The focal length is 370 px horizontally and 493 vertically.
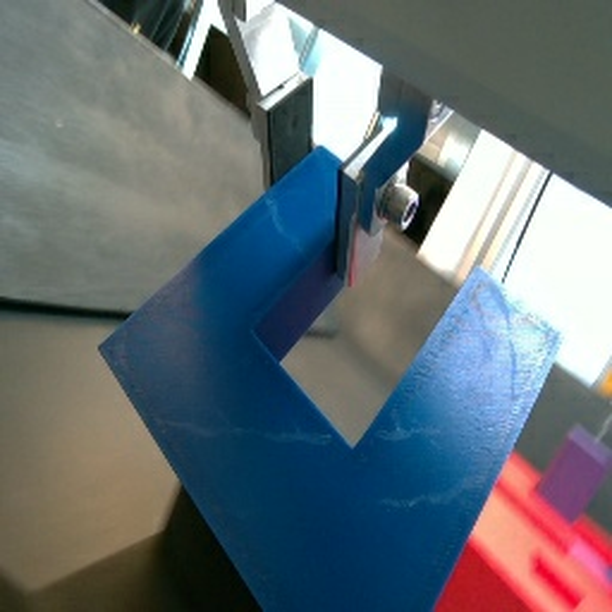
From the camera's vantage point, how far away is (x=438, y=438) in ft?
0.32

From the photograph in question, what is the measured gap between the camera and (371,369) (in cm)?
54.8

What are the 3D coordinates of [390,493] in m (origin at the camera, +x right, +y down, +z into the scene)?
(0.023, 0.035, 0.091)

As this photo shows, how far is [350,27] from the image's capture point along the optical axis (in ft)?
0.25

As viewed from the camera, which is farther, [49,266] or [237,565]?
[49,266]

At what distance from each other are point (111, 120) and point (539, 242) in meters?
0.86

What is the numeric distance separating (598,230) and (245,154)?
767mm

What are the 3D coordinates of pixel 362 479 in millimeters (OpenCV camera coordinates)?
(16, 33, 93)

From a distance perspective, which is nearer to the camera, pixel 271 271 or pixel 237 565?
pixel 237 565

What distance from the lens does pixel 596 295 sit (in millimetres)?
779

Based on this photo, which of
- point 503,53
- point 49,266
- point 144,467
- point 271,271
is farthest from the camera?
point 49,266

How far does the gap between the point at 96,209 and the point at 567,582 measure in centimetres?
37.5

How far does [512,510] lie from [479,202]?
46.5 cm

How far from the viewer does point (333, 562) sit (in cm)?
8.6

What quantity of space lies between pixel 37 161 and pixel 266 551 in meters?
0.26

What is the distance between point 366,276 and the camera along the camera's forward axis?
0.58 metres

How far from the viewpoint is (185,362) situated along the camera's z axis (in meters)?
0.11

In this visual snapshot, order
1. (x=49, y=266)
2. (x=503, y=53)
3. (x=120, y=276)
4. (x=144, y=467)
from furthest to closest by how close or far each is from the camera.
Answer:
(x=120, y=276)
(x=49, y=266)
(x=144, y=467)
(x=503, y=53)

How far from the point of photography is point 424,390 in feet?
0.34

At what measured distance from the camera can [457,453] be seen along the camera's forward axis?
0.10 meters

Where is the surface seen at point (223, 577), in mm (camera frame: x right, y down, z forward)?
(-30, 81, 146)

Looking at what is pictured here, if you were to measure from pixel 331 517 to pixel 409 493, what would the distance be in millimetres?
20
